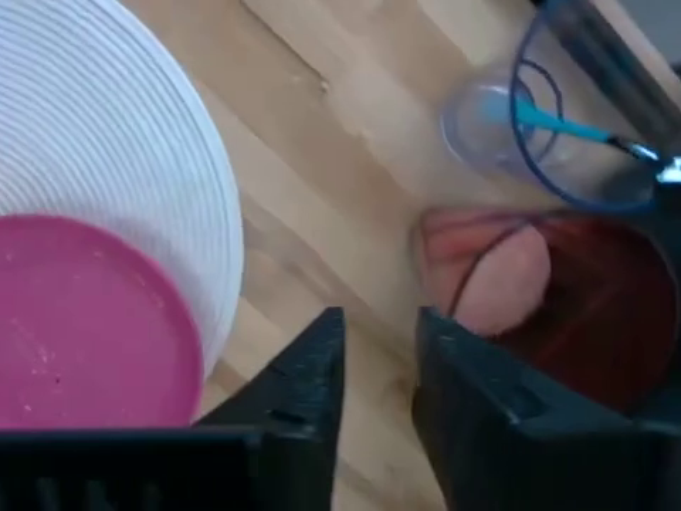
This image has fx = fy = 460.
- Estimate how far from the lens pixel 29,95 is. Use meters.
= 0.292
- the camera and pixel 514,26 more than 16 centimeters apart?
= yes
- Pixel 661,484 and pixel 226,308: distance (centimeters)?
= 30.5
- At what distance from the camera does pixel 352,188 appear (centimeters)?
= 31.4
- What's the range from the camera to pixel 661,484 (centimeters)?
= 3.8
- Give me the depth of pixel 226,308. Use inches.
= 12.8
